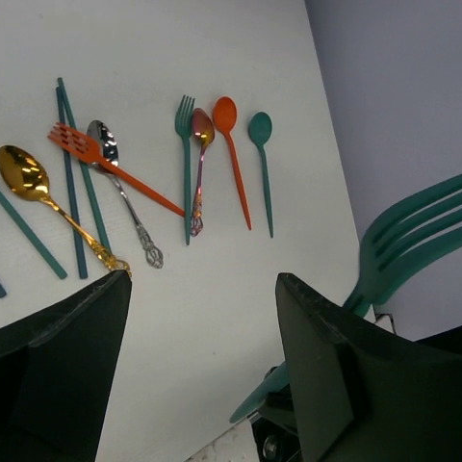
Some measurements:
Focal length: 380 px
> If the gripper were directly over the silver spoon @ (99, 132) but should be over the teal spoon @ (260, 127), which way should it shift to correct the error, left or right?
Right
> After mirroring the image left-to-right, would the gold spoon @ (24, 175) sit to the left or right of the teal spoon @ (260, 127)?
Right
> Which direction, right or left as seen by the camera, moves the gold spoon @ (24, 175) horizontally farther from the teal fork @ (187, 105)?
Left
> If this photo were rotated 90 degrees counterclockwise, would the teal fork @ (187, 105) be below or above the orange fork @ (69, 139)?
Above
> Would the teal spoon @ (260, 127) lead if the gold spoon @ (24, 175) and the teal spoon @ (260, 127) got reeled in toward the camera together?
No
